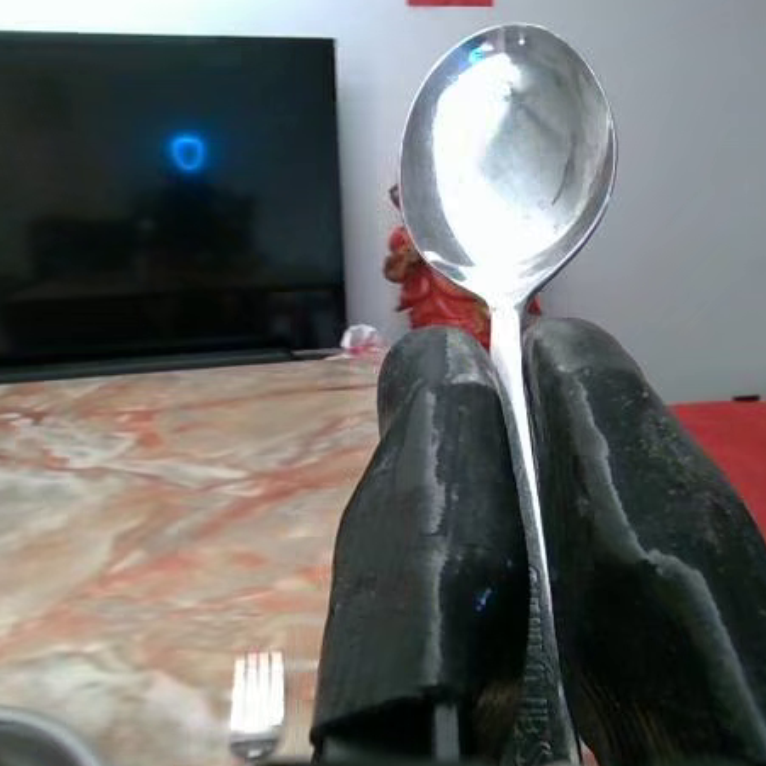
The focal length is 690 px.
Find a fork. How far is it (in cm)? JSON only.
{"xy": [259, 671], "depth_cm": 35.3}
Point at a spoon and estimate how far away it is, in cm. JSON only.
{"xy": [508, 153], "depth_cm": 12.0}
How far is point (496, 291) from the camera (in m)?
0.12
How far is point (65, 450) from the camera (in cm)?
66.1
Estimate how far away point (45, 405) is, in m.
0.81
